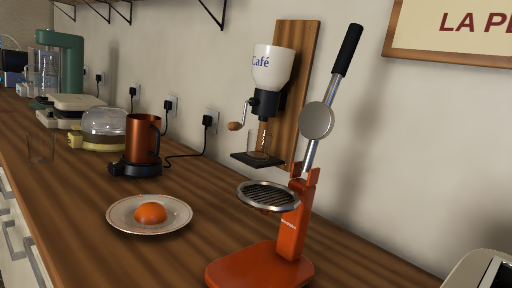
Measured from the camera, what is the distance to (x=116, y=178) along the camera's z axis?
0.86 meters

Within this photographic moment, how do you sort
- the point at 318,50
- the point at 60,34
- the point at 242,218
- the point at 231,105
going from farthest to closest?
the point at 60,34
the point at 231,105
the point at 318,50
the point at 242,218

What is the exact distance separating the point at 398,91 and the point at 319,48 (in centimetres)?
24.0

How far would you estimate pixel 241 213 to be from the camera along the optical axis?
77.8cm

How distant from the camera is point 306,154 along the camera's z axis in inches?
21.79

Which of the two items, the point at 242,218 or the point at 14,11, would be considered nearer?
the point at 242,218

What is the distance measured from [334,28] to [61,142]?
970 millimetres

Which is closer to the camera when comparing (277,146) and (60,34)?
(277,146)

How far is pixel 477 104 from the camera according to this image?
579 mm

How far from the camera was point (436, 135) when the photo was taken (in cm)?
63.1

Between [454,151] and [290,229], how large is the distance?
36.1cm

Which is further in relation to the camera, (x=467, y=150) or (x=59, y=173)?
(x=59, y=173)

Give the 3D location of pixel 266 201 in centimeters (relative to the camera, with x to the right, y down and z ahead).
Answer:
(1.7, 9.1, 49.1)

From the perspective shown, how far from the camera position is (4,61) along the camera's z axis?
71.30 inches

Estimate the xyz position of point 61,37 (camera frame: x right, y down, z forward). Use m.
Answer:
(-0.920, -0.504, 1.459)

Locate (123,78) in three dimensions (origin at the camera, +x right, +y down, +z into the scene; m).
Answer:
(-0.730, -0.361, 1.700)

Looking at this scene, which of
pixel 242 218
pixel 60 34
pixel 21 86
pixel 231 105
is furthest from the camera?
pixel 21 86

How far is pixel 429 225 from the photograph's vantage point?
0.65m

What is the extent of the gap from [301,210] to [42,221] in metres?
0.51

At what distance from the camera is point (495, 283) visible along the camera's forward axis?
327 mm

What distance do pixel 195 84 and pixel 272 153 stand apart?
487 millimetres

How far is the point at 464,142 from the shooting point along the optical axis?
0.60 meters

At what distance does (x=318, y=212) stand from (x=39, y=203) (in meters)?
0.67
